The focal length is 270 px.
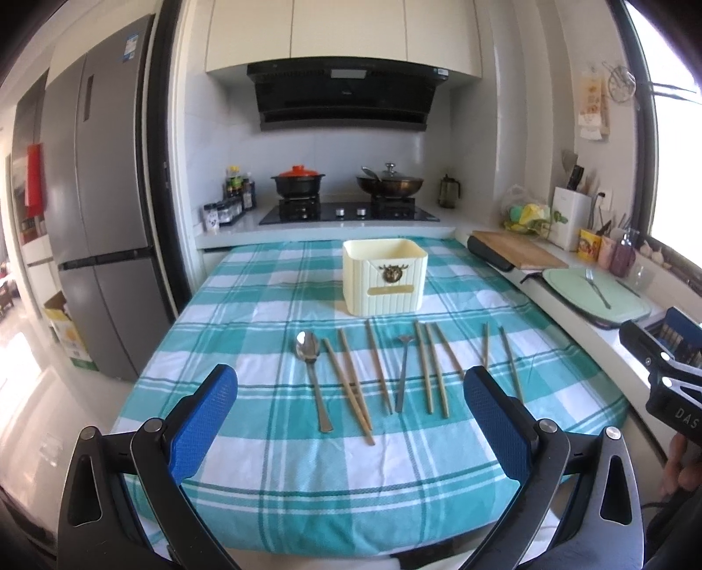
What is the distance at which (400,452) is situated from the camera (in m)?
0.280

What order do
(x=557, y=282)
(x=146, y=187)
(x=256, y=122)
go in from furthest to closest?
(x=256, y=122) → (x=146, y=187) → (x=557, y=282)

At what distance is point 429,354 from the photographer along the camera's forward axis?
17.60 inches

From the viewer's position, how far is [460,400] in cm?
35.1

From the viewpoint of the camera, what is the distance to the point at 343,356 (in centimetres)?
44.7

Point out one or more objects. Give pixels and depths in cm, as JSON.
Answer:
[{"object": "cream plastic box", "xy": [385, 276], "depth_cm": 51.6}, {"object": "shiny metal spoon", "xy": [313, 373], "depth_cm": 41.0}, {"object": "teal checked tablecloth", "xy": [246, 333], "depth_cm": 49.8}]

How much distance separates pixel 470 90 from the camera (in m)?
1.004

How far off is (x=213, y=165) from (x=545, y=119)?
59.71 inches

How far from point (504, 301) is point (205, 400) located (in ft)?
2.241

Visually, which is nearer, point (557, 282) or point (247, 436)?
point (247, 436)

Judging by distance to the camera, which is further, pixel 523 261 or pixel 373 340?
pixel 523 261

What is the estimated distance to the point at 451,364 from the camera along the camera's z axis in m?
0.422

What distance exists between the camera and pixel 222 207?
100.1cm

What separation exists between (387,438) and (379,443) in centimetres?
1.3

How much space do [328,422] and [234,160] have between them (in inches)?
57.31

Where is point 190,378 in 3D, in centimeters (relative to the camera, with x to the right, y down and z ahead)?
(-26.2, 14.6, 37.7)

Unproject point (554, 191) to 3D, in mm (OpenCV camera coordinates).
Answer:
(889, -429, 866)

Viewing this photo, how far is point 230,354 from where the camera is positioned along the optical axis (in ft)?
1.449
